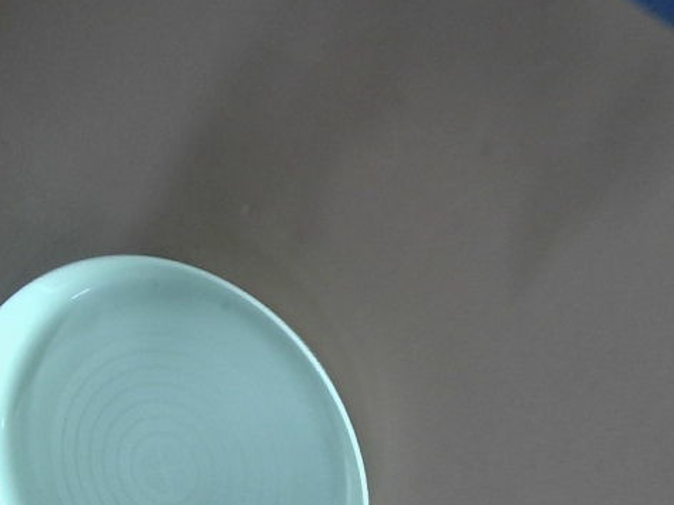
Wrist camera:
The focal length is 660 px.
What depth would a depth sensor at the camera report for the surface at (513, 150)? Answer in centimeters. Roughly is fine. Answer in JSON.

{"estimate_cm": 22}

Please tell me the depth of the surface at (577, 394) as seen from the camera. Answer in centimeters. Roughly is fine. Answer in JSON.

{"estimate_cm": 22}

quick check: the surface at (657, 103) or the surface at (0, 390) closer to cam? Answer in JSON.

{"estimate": "surface at (657, 103)"}

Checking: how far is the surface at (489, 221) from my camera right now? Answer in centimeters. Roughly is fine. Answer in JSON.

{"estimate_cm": 22}

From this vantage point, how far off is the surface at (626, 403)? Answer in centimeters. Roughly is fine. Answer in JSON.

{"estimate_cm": 22}

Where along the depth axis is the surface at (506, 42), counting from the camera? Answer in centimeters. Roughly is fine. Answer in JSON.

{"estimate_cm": 21}

